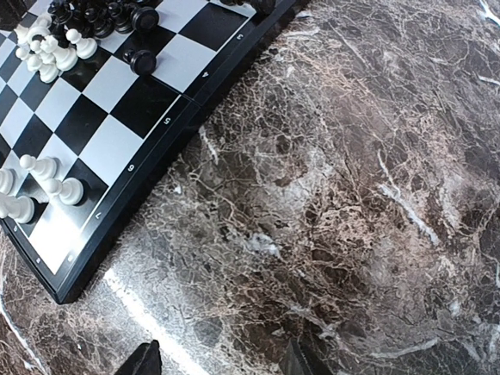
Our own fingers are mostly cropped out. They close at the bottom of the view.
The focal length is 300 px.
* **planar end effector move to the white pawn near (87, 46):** 3.6 in left, 4.5 in up.
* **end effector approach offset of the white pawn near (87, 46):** 5.2 in.
